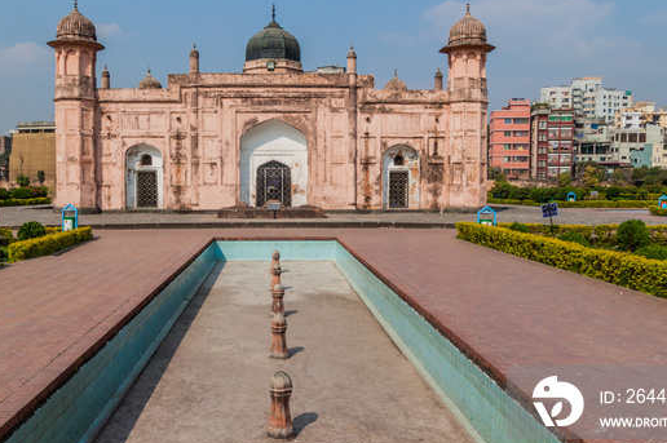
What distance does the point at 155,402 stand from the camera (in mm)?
5464

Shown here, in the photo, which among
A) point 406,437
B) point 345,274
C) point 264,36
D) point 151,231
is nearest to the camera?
point 406,437

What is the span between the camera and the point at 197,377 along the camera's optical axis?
20.2 ft

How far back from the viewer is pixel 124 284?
8444mm

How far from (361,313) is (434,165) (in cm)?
1779

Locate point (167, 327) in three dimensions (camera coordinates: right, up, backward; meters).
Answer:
(-2.29, -1.46, -8.09)

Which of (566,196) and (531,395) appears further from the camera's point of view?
(566,196)

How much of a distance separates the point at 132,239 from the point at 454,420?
11.6m

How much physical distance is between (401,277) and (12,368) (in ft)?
19.1

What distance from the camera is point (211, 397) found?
5.56 m

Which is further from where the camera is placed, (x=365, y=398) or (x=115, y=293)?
(x=115, y=293)

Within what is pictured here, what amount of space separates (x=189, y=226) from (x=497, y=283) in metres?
12.0

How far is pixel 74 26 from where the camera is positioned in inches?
915

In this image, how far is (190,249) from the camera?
12523 millimetres

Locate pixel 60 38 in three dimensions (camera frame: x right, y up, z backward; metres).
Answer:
(-10.94, 7.35, -23.12)

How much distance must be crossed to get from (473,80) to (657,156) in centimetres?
6197

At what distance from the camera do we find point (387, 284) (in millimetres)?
8747

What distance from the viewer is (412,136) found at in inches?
1022

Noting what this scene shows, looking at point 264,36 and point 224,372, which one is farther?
point 264,36

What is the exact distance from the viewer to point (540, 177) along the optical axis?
63.6 m

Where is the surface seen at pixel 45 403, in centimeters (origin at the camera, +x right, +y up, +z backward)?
(-202, -128, -409)

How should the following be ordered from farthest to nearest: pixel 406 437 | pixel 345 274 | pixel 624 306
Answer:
pixel 345 274
pixel 624 306
pixel 406 437

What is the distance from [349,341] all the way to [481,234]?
25.3 ft
